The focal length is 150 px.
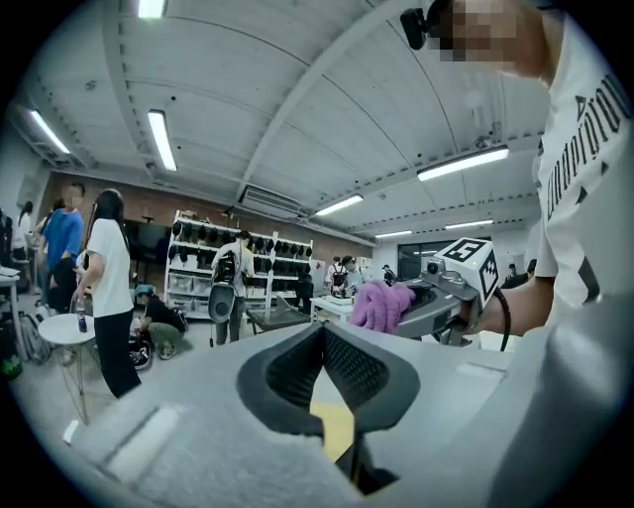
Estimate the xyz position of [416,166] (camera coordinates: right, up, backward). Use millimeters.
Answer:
(1614, 1391, -2037)

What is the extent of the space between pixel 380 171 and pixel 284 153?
1.675m

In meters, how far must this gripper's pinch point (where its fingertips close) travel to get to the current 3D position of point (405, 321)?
0.093

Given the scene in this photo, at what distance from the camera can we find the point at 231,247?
190.5 centimetres

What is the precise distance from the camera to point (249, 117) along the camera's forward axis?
1435mm

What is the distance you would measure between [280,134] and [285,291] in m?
3.274

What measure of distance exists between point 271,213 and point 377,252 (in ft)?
14.659

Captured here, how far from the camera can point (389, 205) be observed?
364.1 centimetres

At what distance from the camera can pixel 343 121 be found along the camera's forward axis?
4.915ft

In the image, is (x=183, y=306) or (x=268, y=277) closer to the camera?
(x=183, y=306)

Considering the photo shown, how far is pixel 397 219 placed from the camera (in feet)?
14.298

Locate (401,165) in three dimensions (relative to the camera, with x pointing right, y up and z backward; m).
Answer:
(1.369, 1.409, -2.109)

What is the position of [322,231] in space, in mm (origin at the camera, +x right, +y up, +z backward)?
(108, 634, -5152)

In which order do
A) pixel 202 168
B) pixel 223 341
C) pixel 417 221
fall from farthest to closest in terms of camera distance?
pixel 417 221 → pixel 202 168 → pixel 223 341

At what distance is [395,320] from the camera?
0.456ft

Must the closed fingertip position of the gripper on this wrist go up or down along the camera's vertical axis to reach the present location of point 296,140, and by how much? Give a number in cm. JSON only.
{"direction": "up", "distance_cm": 164.1}

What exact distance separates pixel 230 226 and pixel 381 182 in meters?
3.375

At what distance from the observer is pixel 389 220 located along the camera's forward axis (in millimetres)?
4571

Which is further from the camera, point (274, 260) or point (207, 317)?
point (274, 260)

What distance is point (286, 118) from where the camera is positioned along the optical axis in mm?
1497

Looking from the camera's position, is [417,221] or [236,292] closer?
[236,292]

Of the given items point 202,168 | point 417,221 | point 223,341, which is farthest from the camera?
point 417,221

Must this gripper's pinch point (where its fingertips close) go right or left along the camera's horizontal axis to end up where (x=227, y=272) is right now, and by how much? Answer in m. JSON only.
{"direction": "left", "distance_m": 1.234}

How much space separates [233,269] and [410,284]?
82.16 inches

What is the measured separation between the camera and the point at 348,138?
1.767 meters

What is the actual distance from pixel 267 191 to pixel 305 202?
111.1 centimetres

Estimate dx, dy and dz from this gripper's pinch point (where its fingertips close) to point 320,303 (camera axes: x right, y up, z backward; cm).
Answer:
(1.0, -79.2, -218.2)
